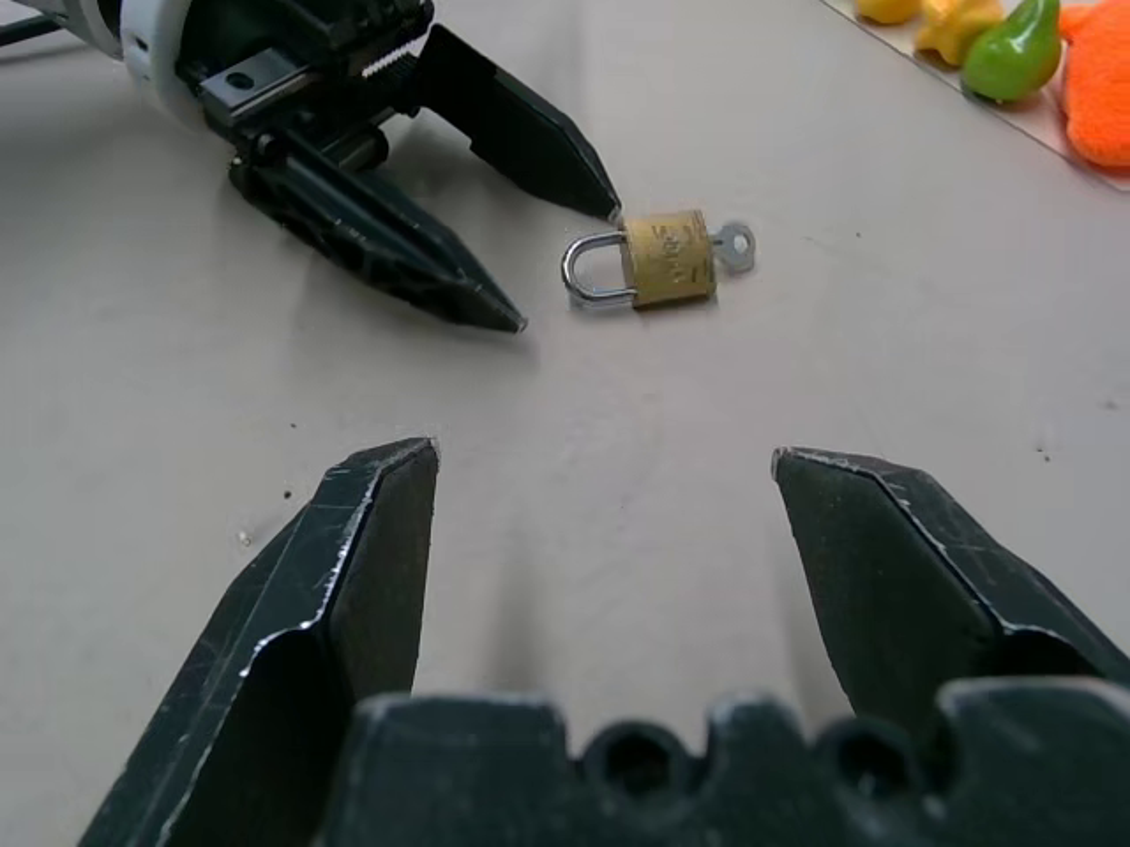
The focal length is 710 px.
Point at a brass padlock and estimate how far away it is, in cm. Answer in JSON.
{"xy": [668, 251], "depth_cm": 19.1}
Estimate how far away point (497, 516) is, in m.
0.160
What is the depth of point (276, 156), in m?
0.171
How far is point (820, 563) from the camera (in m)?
0.093
